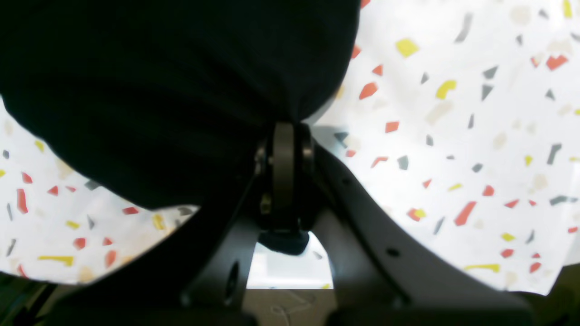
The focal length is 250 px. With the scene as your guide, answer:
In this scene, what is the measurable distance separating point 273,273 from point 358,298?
13.1 centimetres

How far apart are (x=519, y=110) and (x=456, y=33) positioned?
6.2cm

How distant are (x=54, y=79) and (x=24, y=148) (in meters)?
0.060

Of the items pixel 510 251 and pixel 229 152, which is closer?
pixel 229 152

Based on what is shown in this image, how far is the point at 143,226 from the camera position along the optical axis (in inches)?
6.75

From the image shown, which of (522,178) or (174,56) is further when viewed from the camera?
(522,178)

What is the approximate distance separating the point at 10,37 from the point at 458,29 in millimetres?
232

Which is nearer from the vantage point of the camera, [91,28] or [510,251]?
[91,28]

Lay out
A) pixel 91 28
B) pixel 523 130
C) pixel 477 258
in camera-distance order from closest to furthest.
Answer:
pixel 91 28, pixel 523 130, pixel 477 258

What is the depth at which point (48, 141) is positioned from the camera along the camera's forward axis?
14.1 centimetres

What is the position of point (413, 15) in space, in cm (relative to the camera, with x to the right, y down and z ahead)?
(6.4, -7.7, 12.8)

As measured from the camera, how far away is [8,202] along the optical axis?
167 millimetres

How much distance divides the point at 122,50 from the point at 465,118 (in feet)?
0.634

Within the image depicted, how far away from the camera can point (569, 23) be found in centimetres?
12.9

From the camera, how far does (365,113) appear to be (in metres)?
0.146

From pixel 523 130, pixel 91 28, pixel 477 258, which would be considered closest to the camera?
pixel 91 28

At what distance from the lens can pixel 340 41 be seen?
12.6 cm

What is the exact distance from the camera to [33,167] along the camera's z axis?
15.9 cm

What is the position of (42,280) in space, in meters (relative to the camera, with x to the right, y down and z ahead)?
(-0.186, 0.088, 0.182)

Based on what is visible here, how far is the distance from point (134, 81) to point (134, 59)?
1.1 cm

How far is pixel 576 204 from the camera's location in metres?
0.166

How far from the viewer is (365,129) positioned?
150 mm

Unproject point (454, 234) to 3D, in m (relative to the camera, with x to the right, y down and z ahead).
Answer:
(0.116, 0.050, 0.174)
